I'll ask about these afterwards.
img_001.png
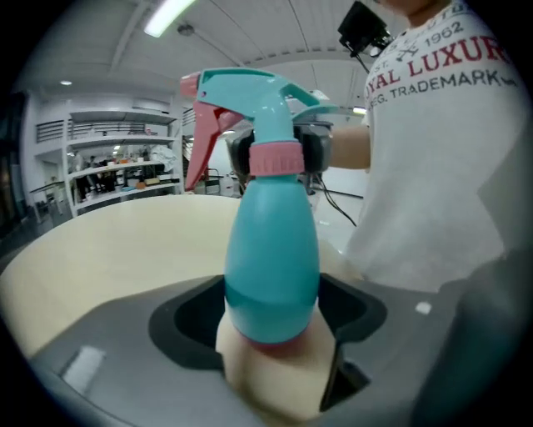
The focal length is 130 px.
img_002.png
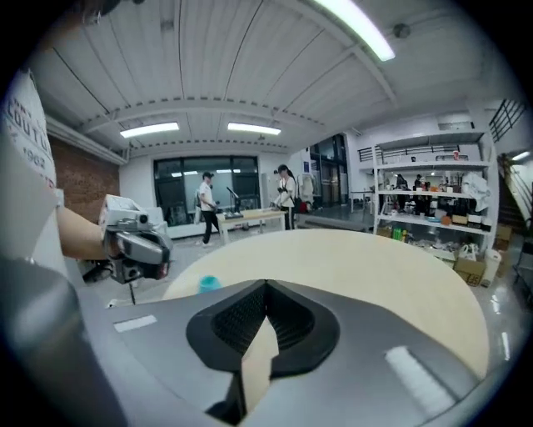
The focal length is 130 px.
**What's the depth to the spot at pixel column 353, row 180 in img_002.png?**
About 6.35 m.

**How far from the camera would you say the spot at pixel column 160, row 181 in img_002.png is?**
Somewhere near 3.24 m.

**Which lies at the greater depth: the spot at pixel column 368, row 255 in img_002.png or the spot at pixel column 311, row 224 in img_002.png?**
The spot at pixel column 311, row 224 in img_002.png, it's more distant.

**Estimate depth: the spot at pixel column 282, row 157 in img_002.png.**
The spot at pixel column 282, row 157 in img_002.png sits about 4.59 m away.

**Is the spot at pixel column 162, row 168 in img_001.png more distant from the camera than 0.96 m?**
Yes.

